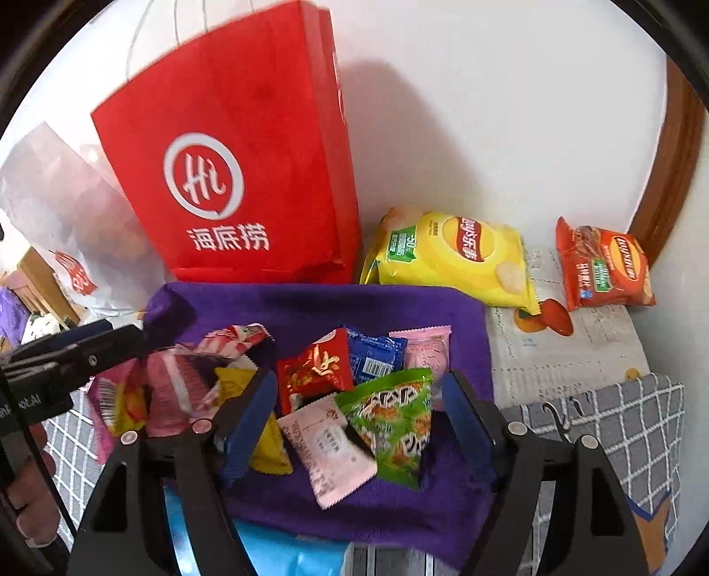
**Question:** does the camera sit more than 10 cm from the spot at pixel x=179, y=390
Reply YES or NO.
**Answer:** YES

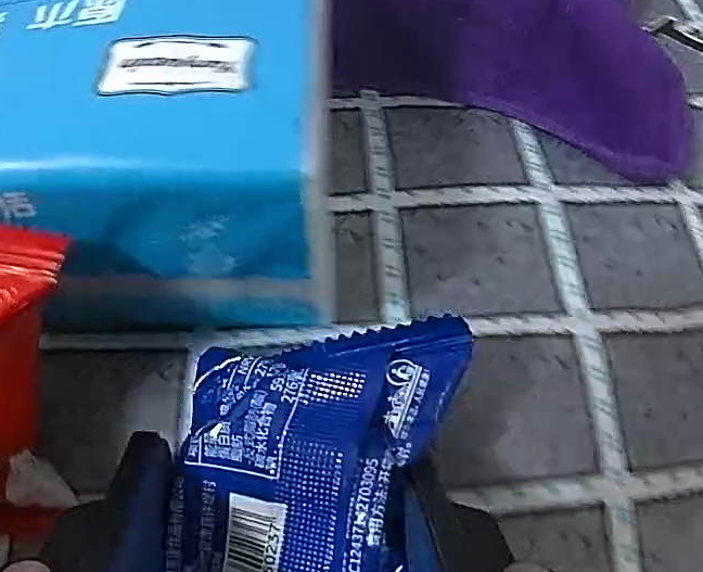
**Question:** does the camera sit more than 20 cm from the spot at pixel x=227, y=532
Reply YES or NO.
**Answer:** NO

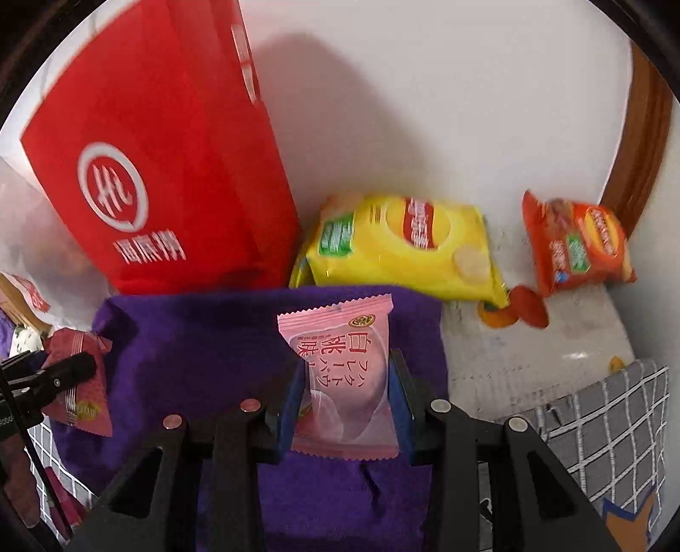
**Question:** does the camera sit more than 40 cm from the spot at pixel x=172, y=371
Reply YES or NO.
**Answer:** NO

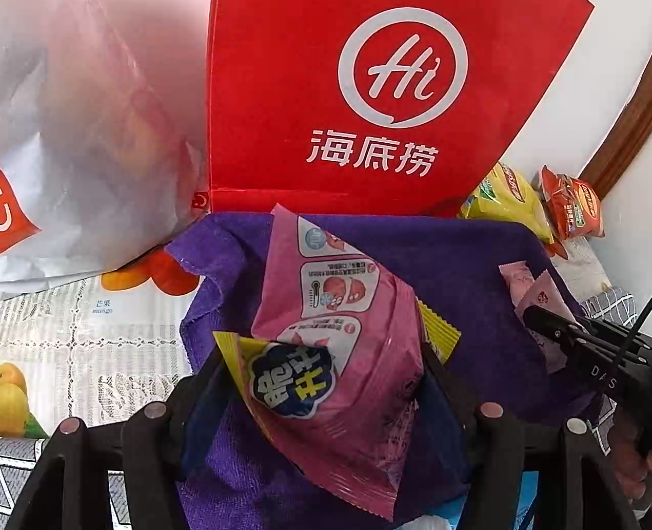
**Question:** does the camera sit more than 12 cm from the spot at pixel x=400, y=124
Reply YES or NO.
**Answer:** YES

